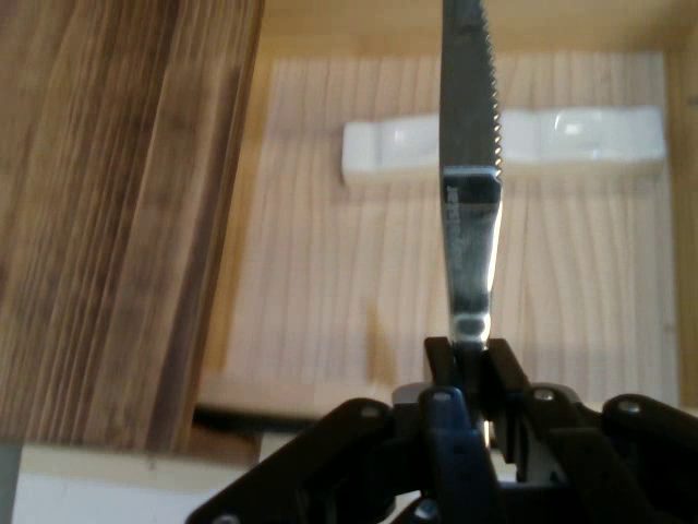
Please report the distance between the lens and the surface at <588, 462>. In cm, please. Digits only. -> 10.4
How far from the camera would you say the surface at <493, 346> is in cm? Digits only. -> 17.0
Less than 90 cm from the camera: is that where the surface at <71, 145> is? -> yep
Checking: how far is the surface at <582, 217> from my camera right now in cm? Digits only. -> 44.6
Give the depth of the surface at <20, 263> relative to the camera. In cm, please. Digits only. -> 37.4
